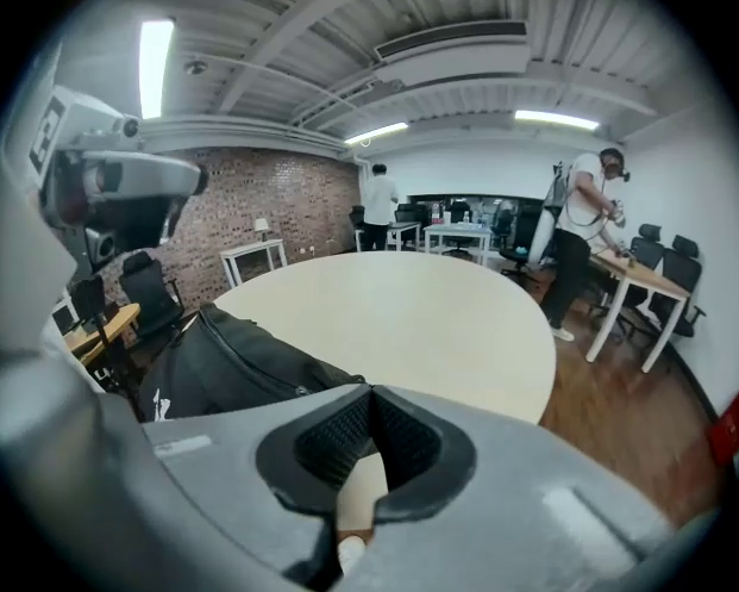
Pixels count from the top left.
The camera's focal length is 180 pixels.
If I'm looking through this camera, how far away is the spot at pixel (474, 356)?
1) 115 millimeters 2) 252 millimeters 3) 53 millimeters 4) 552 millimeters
2
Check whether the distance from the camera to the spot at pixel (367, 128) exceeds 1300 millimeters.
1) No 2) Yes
2
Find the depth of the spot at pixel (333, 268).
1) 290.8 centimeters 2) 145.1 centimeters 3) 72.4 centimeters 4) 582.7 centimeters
3
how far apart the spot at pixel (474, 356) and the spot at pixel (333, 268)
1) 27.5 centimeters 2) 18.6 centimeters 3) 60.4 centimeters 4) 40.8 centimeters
3
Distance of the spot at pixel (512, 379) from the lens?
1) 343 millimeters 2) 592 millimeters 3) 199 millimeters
3
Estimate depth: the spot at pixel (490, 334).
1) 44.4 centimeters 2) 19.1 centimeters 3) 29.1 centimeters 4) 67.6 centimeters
3
